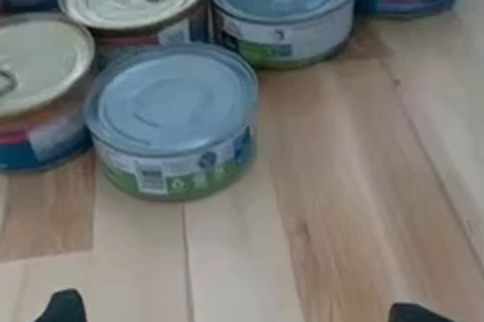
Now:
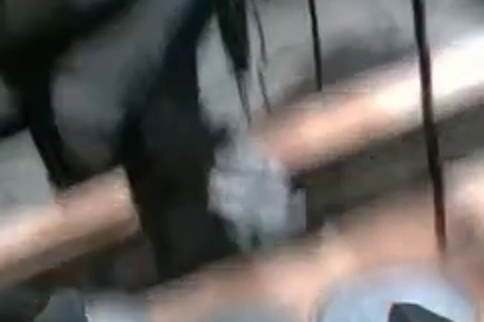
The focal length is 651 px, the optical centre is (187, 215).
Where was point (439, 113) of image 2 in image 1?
out of view
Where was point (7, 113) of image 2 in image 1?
out of view
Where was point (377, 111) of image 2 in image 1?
out of view
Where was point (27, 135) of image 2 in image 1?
out of view
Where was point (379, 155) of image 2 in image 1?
out of view
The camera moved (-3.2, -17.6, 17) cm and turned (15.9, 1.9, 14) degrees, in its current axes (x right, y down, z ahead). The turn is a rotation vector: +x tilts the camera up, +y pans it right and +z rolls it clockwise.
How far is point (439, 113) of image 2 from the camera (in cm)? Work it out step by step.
Match in image 1: out of view, so can't triangulate
Depth: about 51.0 cm
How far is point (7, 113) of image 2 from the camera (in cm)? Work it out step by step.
Match in image 1: out of view, so can't triangulate
Depth: about 68.9 cm
